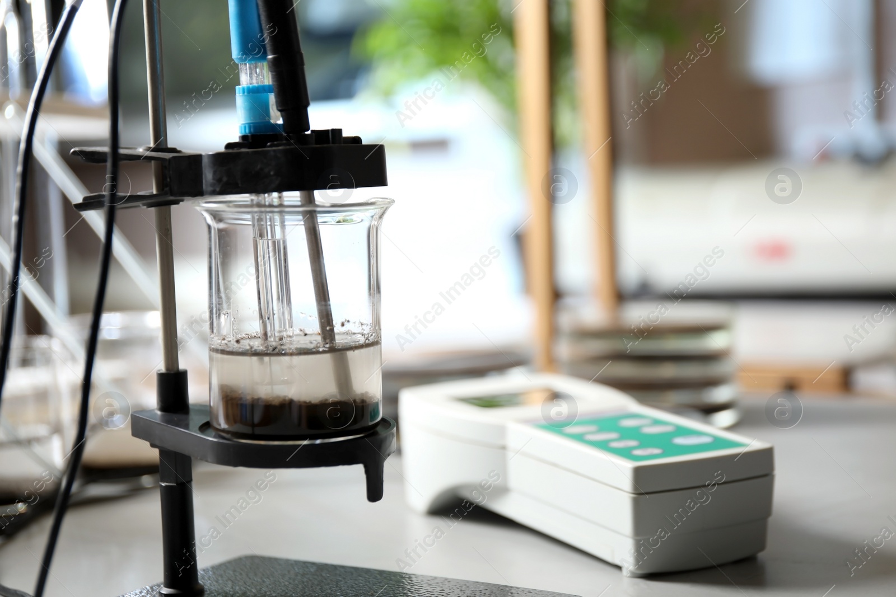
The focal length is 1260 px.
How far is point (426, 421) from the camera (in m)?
0.555
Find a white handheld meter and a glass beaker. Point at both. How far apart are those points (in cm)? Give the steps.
White handheld meter: pixel (589, 470), depth ≈ 47.7 cm
Glass beaker: pixel (293, 317), depth ≈ 42.5 cm
Offset in the image plane ≈ 12.1 cm
Depth offset = 47.7 - 42.5 = 5.2 cm
Total distance = √(offset in the image plane² + depth offset²) = √(12.1² + 5.2²) = 13.2 cm
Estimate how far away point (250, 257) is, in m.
0.431
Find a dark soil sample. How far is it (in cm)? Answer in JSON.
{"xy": [292, 416], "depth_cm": 41.3}
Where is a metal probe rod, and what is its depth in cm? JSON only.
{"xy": [325, 298], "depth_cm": 42.4}
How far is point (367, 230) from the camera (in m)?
0.438
